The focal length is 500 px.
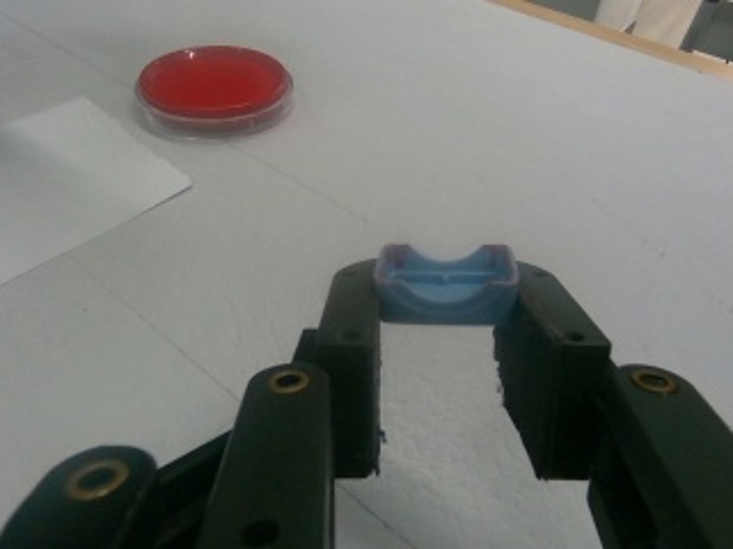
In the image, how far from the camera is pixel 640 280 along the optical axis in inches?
7.80

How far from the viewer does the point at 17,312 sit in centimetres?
17.4

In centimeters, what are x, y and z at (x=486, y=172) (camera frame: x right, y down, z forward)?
(6.0, -5.1, 24.5)

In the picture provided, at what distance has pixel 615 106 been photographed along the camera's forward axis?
11.86 inches

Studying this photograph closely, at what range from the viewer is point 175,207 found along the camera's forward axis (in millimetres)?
215

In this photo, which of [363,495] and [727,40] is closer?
[363,495]

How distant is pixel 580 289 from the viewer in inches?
7.61

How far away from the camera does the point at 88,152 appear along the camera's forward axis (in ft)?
0.785

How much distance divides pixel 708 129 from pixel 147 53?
34.7 centimetres

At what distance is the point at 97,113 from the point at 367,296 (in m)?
0.244

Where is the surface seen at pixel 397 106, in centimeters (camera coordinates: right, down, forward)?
(1.8, -9.7, 28.6)

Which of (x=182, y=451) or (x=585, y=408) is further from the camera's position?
(x=182, y=451)

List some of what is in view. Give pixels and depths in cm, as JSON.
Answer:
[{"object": "blue cap", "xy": [443, 284], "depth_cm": 8.1}, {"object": "red dish", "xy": [214, 83], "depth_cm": 26.5}]

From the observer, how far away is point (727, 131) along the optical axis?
0.289 m

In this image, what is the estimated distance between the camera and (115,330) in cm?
17.1

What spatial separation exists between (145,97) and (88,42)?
4.35 inches

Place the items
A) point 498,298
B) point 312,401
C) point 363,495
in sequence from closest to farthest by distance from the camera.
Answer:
point 312,401 < point 498,298 < point 363,495
